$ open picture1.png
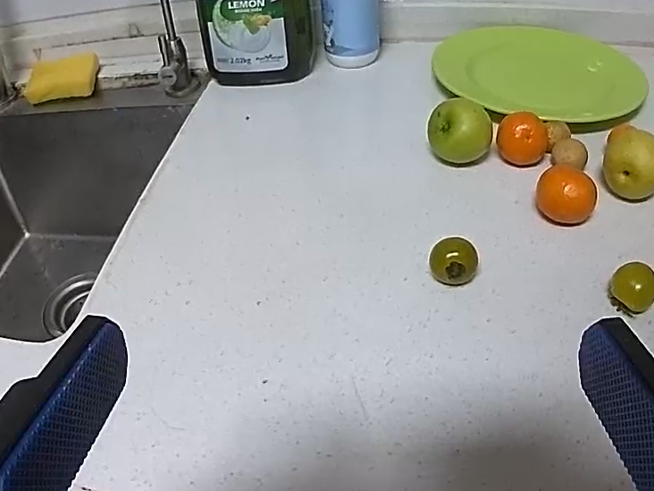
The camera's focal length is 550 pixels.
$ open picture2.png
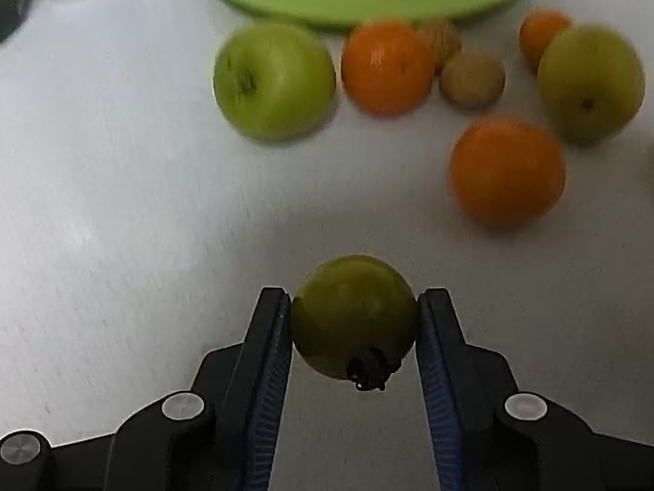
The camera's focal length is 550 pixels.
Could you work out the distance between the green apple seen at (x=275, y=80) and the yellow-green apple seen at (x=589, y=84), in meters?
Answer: 0.125 metres.
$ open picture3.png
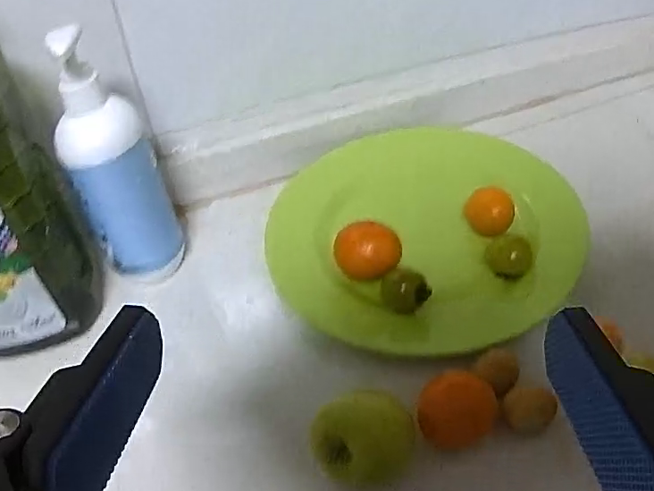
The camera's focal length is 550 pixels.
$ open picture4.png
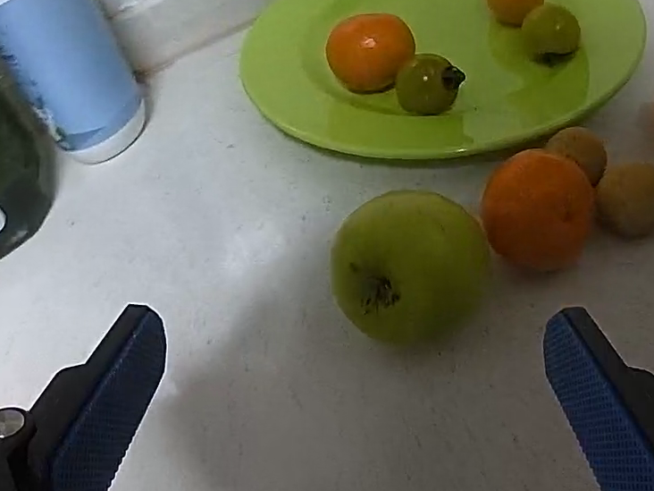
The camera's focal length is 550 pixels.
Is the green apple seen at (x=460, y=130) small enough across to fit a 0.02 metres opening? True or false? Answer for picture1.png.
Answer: False.
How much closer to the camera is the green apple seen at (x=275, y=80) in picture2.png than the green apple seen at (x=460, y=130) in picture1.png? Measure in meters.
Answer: 0.193 metres.
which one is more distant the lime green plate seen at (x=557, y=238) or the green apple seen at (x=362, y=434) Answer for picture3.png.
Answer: The lime green plate.
